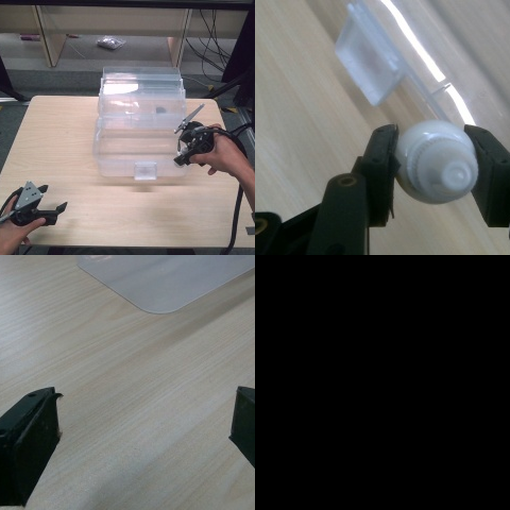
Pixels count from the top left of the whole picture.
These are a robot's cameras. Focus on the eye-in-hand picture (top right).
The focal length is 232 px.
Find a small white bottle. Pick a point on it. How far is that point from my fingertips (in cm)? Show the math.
Where the fingertips would meet: at (425, 141), depth ≈ 11.2 cm
Small white bottle: at (437, 161), depth ≈ 7.3 cm
Forward = object depth - fingertip depth = 7.3 - 11.2 = -3.9 cm
Right of the fingertips ≈ 0.0 cm
Down from the fingertips ≈ 0.4 cm
Straight-line distance = √(forward² + right² + down²) = √((-3.9)² + 0.0² + 0.4²) = 3.9 cm
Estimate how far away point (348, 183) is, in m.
0.070
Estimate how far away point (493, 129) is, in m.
0.263
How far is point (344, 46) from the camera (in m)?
0.211
